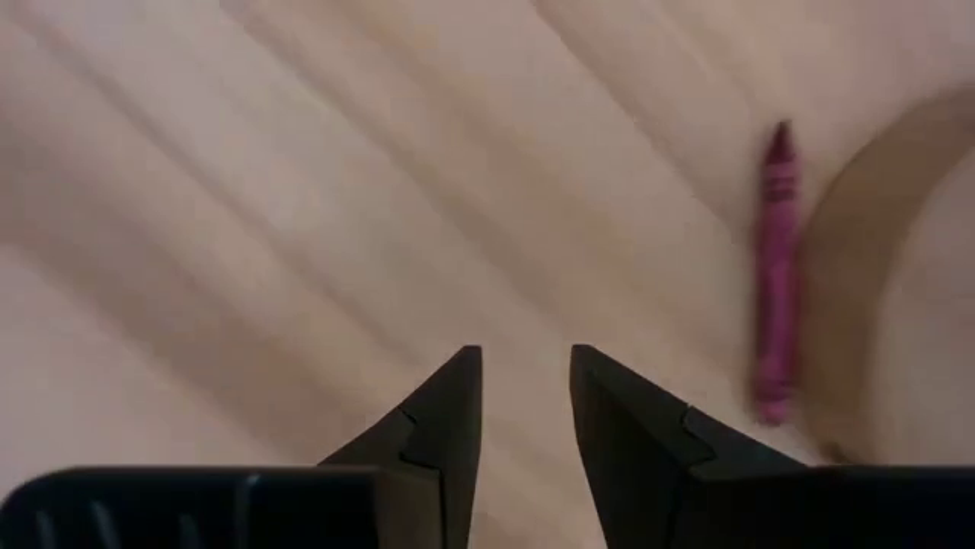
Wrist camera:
(1) State the lateral offset of the red crayon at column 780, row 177 with respect to the gripper tips. Reply in plain English.
Solution: About 79mm right, I think.
(2) How far back from the lens is the red crayon? Reply in plain English.
Solution: I'd say 147mm.
